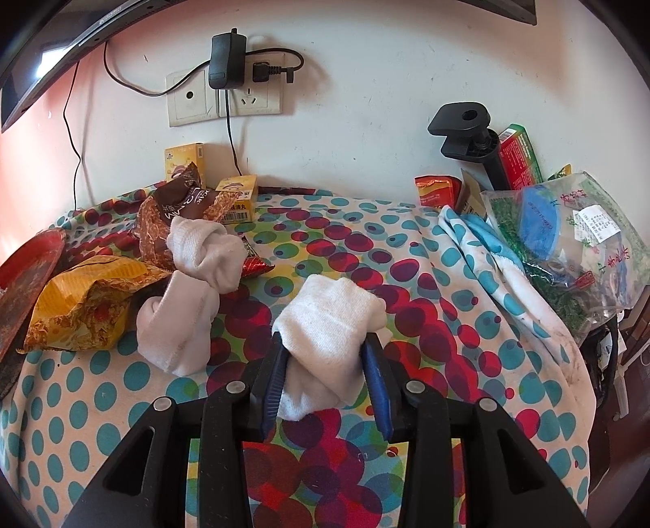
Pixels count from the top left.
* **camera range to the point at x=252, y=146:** 0.293 m
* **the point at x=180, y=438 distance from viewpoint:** 0.056 m
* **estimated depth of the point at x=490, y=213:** 0.247 m
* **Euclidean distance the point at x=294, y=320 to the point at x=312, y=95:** 0.277 m
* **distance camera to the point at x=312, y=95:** 0.249 m
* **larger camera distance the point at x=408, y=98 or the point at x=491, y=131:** the point at x=408, y=98
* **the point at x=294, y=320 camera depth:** 0.116 m
